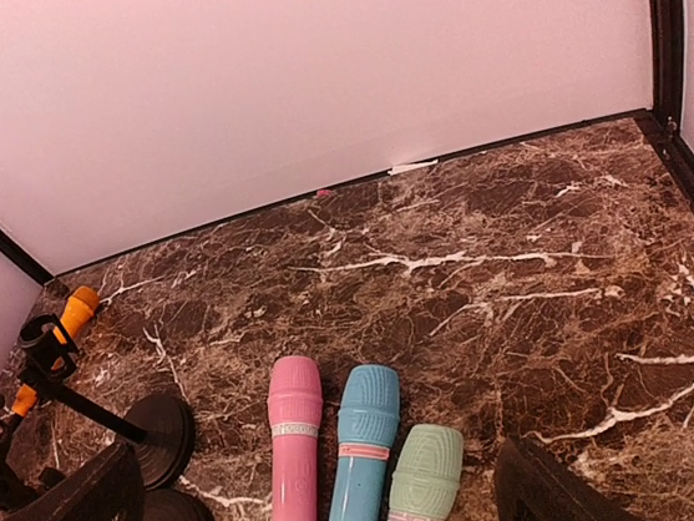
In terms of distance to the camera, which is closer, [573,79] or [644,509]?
[644,509]

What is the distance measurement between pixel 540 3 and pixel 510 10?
0.03 metres

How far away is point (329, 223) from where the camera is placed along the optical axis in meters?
0.50

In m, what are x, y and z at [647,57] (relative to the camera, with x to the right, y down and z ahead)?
(0.350, -0.229, 0.372)

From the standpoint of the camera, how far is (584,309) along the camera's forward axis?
30.3cm

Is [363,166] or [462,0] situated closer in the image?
[462,0]

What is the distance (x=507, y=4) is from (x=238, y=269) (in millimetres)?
432

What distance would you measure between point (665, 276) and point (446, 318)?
0.636 ft

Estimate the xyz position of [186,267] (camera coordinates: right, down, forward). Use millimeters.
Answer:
(-224, 10, 568)

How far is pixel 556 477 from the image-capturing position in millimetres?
74

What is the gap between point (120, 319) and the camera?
562mm

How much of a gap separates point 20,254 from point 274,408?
822 millimetres

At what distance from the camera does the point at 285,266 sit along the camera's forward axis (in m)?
0.48

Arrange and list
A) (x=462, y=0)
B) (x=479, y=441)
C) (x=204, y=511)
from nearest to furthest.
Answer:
1. (x=479, y=441)
2. (x=204, y=511)
3. (x=462, y=0)

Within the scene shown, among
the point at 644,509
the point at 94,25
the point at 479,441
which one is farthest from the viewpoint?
the point at 94,25

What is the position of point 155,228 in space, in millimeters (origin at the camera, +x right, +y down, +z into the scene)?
(-324, -53, 671)

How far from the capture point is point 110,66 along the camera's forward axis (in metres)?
0.44

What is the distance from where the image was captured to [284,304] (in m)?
0.44

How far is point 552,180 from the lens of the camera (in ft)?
1.30

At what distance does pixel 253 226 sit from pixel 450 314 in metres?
0.31

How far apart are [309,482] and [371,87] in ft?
1.32

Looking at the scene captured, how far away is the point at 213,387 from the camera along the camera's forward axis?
0.41 metres

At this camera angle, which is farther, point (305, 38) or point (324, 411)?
point (305, 38)
